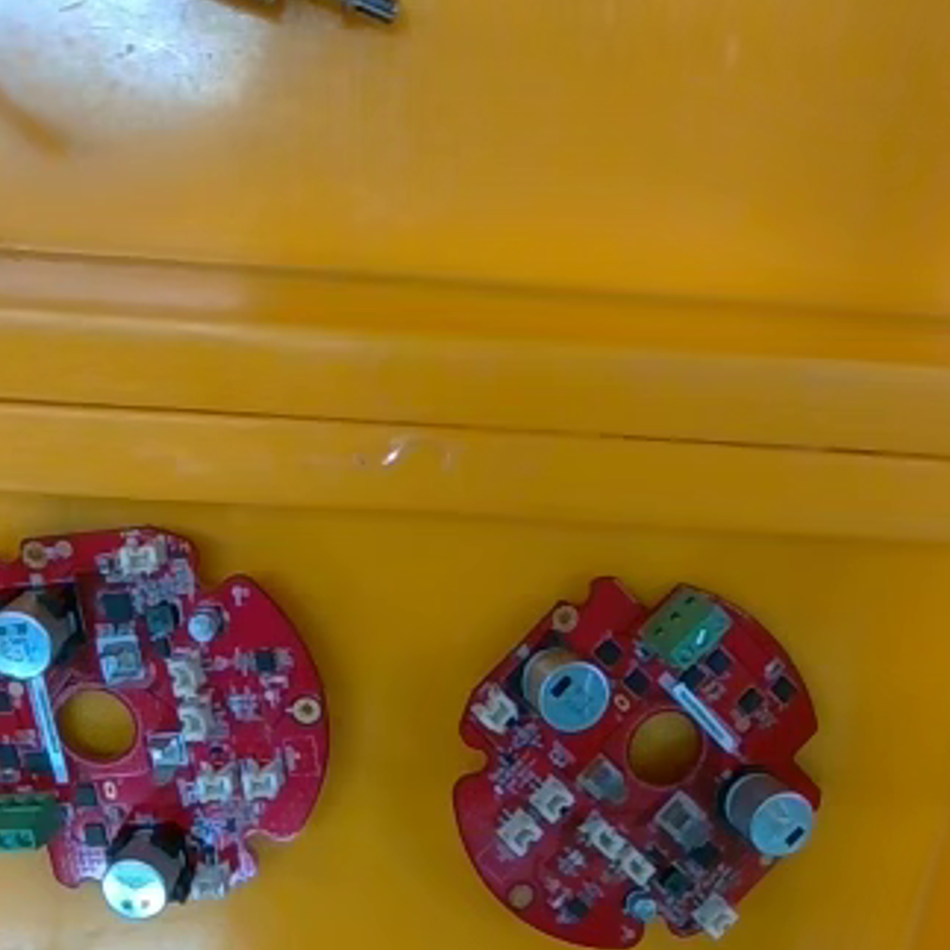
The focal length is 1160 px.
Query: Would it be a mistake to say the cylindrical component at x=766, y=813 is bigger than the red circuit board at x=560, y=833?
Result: yes
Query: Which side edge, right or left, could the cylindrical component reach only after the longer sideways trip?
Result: left
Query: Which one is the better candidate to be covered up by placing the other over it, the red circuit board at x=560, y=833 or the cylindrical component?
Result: the cylindrical component
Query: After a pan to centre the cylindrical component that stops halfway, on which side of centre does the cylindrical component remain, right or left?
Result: right
